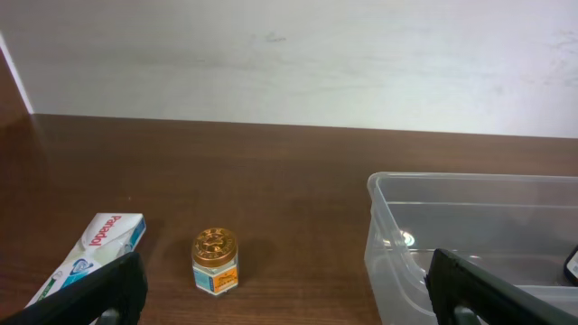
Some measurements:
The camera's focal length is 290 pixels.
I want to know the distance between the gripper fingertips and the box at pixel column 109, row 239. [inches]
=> 10.2 in
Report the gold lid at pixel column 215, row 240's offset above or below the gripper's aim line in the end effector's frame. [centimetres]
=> down: 10.6 cm
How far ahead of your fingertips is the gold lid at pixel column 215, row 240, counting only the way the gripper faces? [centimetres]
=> 13.5 cm
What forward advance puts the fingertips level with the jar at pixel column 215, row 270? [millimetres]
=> 115 mm
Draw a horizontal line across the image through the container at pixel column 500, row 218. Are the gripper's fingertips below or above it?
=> below
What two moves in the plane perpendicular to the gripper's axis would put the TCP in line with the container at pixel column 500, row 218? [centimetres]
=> right: 22.3 cm / down: 11.5 cm
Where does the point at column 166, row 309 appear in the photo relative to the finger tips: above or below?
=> below
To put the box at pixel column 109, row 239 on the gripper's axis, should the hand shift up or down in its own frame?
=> down
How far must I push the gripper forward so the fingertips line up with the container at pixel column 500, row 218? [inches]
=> 7.1 in
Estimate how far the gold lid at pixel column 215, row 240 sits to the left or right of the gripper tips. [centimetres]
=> left: 6.8 cm
